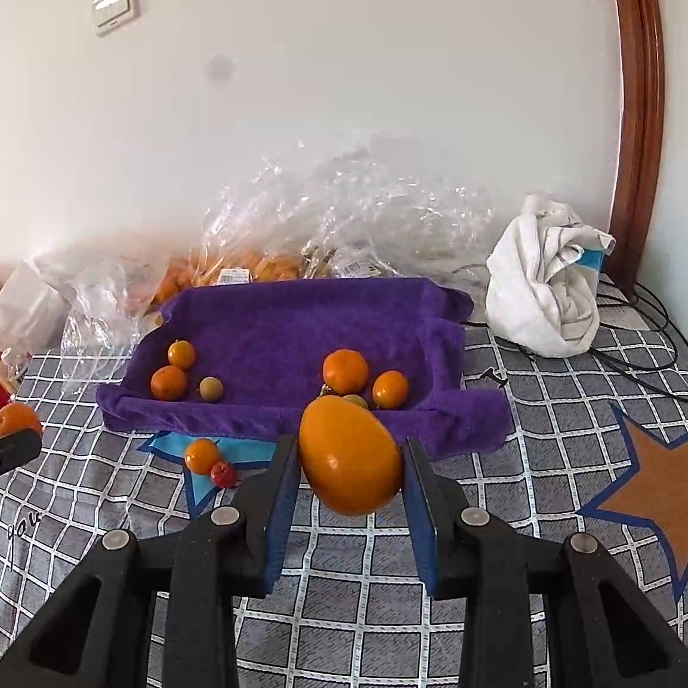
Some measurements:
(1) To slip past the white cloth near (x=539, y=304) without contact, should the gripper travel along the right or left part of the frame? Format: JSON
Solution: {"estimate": "left"}
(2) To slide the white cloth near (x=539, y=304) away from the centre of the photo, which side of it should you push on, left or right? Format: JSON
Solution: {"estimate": "left"}
